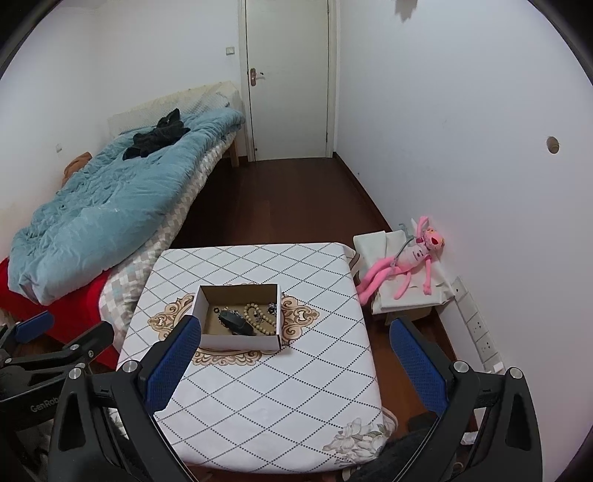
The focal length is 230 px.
[request] How far away does the white diamond-pattern cloth at (x=289, y=400) sit from the point where this was shot in cm?
[reply] approx. 34.8 cm
[request] So how far away from us is the pink plush toy at (x=404, y=260) in this picture in cm?
[reply] approx. 87.0 cm
[request] The closed door at (x=289, y=78) is how far from the camera in cm?
[reply] approx. 171.7 cm
[request] Of the light blue duvet at (x=104, y=208) and the black case at (x=235, y=323), which one is farther from the camera?
[reply] the light blue duvet
